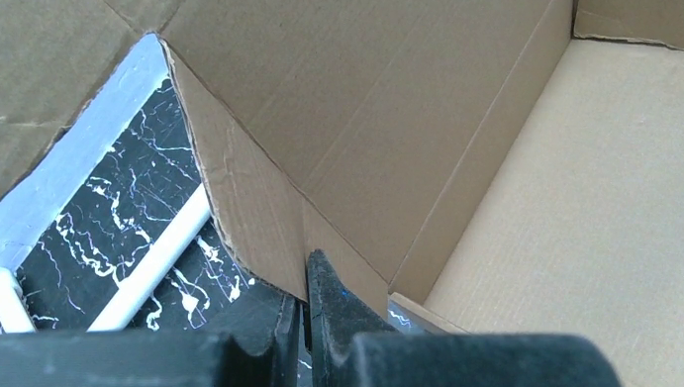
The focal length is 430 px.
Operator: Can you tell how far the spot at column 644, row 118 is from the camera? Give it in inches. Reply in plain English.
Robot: It's roughly 11.6 in from the lens.
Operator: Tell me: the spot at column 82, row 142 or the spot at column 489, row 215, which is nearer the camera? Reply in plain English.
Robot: The spot at column 489, row 215 is closer.
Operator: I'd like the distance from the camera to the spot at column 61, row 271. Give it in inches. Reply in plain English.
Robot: About 17.8 in.
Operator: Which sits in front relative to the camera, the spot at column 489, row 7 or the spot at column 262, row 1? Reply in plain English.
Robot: The spot at column 262, row 1.
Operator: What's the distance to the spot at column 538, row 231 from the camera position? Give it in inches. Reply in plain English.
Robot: Close to 11.3 in.
